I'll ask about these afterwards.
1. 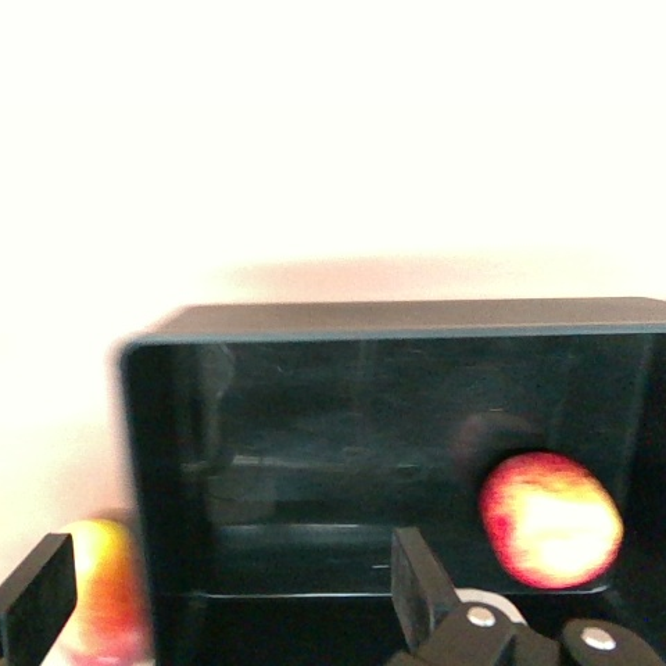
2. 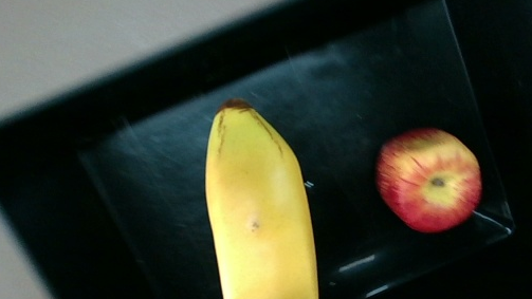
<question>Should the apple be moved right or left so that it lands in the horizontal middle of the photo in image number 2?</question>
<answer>left</answer>
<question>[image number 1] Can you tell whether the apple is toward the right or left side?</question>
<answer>right</answer>
